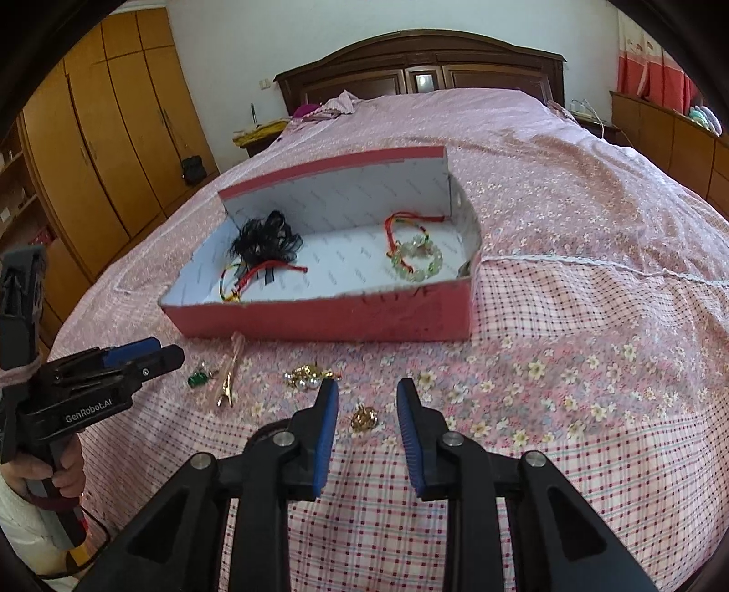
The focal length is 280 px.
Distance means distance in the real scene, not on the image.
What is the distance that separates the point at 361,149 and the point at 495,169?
0.337 metres

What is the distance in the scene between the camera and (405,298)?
0.508 feet

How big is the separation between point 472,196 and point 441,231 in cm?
10.6

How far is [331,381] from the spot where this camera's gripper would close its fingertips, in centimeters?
2.5

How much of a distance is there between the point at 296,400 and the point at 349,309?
0.223ft

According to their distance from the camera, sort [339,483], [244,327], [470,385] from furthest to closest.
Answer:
[244,327], [470,385], [339,483]

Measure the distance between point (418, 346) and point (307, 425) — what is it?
112mm

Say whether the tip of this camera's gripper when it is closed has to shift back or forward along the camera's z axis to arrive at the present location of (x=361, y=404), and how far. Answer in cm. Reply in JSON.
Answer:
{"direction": "forward", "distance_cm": 3.2}

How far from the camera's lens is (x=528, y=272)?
7.85 inches

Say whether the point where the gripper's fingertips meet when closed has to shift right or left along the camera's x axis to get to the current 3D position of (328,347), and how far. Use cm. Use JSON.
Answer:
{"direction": "left", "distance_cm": 2.7}

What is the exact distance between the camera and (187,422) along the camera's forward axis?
17.3 cm

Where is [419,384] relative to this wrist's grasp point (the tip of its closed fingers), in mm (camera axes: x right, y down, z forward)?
(31, 4, 32)

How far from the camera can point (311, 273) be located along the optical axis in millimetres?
259

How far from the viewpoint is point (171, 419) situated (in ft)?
0.577

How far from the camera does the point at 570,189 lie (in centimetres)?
28.3

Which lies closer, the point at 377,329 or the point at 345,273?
the point at 377,329

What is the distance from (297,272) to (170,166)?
2.283 m

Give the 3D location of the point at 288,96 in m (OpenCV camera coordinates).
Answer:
(-0.571, -1.635, 1.548)

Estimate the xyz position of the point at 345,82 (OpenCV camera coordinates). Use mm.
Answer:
(-135, -1586, 1407)

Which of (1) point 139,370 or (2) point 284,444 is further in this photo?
(1) point 139,370

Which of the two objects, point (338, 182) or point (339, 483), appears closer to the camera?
point (339, 483)

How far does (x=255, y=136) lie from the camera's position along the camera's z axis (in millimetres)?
1548

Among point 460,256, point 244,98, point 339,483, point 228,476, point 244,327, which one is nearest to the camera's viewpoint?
point 228,476

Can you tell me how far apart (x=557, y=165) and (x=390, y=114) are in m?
1.005

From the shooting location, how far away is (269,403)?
0.565ft

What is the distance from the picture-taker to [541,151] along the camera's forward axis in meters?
0.408

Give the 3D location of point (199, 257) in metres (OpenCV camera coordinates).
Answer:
(-0.187, -0.067, 0.272)
